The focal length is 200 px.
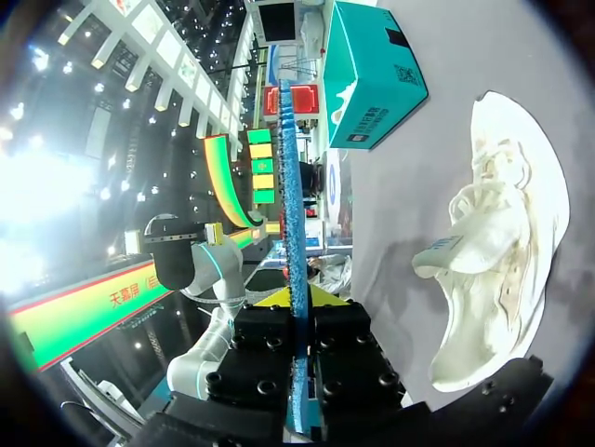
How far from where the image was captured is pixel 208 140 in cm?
703.1

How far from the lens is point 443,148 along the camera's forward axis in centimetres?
24.7

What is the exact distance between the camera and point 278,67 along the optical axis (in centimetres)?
631.0

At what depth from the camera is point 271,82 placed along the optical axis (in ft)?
22.07

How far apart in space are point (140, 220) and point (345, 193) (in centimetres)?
568.0

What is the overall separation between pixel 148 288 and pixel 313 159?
24.693 feet

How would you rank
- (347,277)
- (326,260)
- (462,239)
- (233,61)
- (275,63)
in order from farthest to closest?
(233,61)
(275,63)
(326,260)
(347,277)
(462,239)

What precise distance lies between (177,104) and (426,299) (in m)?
8.03

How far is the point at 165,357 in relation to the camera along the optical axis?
4.03 meters

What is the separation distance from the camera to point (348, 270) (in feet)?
6.30

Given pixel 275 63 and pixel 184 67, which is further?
pixel 275 63

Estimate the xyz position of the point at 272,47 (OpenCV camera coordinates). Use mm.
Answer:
(-1215, -7082, 6102)

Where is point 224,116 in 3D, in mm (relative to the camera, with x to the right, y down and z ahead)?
(-3468, -4369, 7664)

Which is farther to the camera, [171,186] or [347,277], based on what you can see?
[171,186]

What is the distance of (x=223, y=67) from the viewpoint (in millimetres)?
6871

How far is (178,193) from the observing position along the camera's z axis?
605.5 cm

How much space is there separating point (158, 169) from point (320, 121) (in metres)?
5.99

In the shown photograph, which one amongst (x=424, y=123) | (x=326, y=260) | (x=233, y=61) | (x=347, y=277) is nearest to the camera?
(x=424, y=123)

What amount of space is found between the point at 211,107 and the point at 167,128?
8.562 ft

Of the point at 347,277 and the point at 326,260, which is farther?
the point at 326,260

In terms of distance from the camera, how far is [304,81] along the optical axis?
6452 millimetres

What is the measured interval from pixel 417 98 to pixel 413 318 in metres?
0.44

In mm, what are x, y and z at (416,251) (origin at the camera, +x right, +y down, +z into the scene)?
(236, 78, 352)
